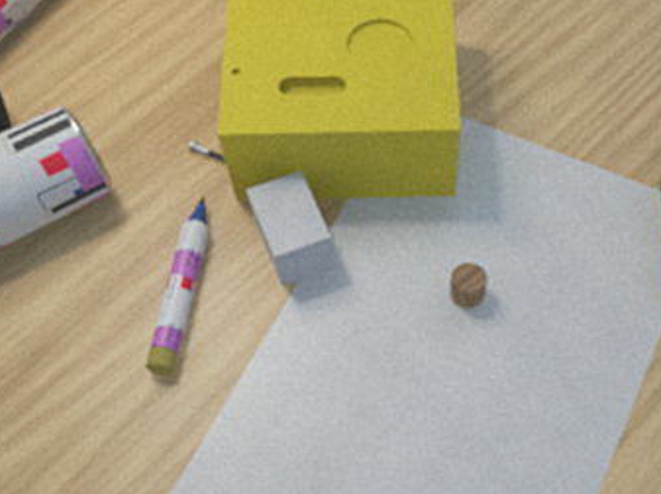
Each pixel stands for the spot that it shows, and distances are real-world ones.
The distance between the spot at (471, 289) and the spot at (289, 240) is 12.5 cm.
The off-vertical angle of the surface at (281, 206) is 90 deg.
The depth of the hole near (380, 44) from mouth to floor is 0.4 cm.
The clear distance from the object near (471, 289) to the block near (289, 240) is 8.2 cm.
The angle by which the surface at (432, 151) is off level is 90 deg.
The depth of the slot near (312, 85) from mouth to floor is 0.9 cm.
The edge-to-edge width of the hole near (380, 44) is 4.7 cm.
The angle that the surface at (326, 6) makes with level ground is 0 deg.
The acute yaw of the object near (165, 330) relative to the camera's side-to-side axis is 81 deg.
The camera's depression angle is 58 deg.
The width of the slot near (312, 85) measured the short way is 1.6 cm.
